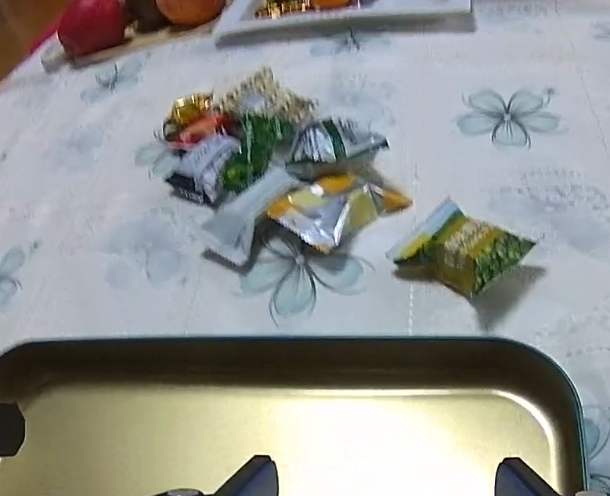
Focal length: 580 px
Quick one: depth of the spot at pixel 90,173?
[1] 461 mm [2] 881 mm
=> 1
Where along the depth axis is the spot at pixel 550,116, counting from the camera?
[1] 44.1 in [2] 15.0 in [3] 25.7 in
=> 2
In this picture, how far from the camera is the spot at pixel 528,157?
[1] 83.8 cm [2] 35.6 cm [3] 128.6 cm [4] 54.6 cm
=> 2
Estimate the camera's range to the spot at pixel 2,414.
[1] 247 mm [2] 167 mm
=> 2
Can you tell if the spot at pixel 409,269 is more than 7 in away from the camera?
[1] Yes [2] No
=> 1
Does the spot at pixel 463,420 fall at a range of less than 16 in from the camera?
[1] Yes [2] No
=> 1
